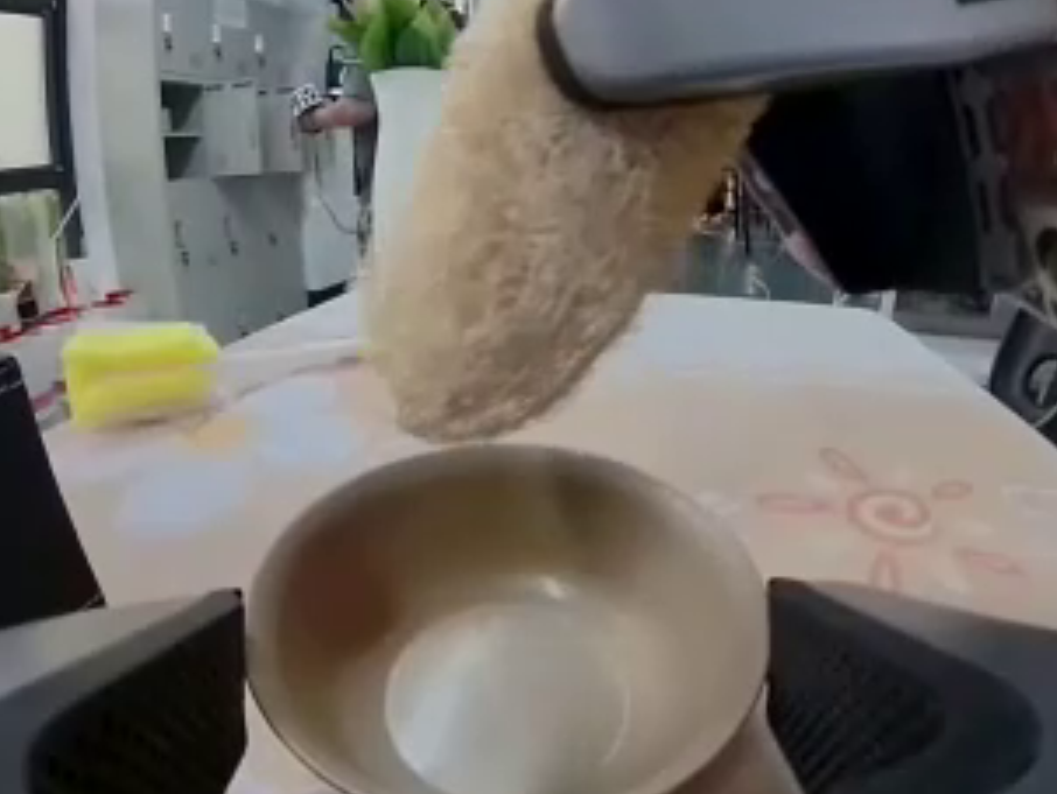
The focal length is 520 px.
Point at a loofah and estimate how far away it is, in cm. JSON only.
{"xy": [551, 211], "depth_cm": 10.2}
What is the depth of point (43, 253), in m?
2.01
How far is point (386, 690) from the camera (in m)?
0.12
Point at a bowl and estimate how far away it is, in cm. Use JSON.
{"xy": [498, 638], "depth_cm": 13.8}
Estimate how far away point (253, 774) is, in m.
0.10
